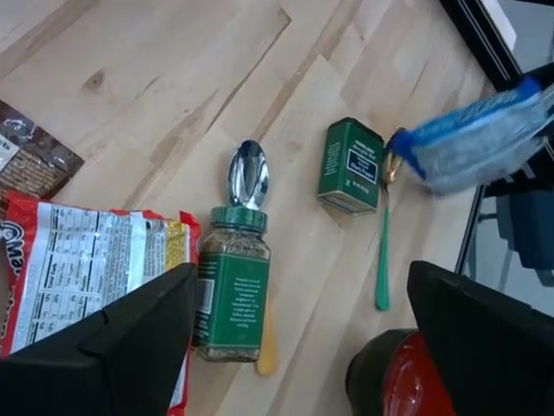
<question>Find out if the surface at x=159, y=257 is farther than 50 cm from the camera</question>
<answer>no</answer>
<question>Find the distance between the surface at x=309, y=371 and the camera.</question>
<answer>~33.4 cm</answer>
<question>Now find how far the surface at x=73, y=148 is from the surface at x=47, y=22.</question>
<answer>~8.7 cm</answer>
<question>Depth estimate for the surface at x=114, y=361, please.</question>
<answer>~6.1 cm</answer>
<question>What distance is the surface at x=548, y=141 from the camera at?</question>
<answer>~69.9 cm</answer>
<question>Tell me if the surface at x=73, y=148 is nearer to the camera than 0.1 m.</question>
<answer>no</answer>
